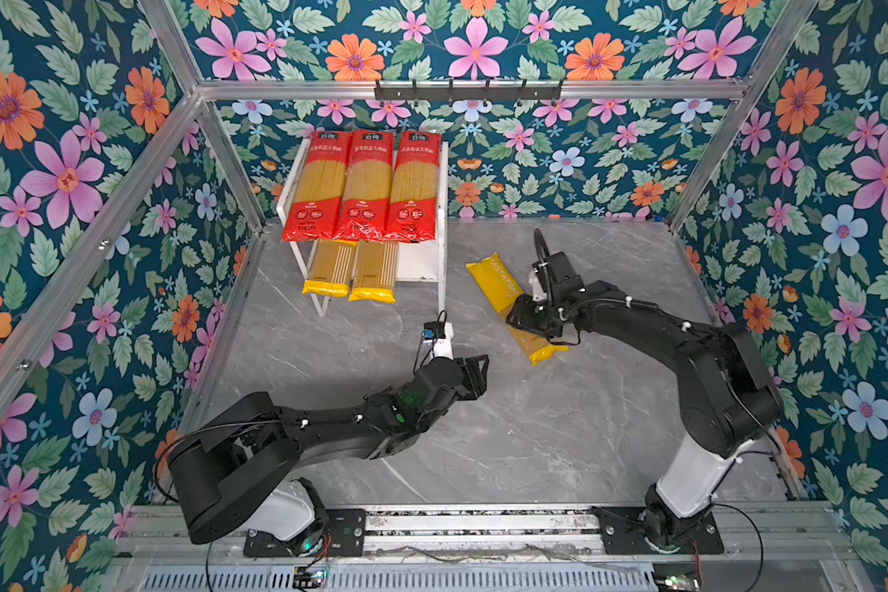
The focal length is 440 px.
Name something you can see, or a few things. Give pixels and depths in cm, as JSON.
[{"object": "aluminium base rail", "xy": [159, 552], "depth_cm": 74.6}]
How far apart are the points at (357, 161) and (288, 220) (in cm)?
17.8
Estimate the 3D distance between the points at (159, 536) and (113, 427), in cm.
21.2
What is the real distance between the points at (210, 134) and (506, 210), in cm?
77.5
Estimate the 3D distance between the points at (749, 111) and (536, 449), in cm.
86.3
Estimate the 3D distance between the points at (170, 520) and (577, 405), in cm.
79.7
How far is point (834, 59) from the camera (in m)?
0.759
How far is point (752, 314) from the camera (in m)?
0.979
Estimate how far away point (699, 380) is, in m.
0.484
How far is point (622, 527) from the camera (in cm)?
75.5
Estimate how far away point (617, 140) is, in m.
1.077
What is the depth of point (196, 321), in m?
1.000
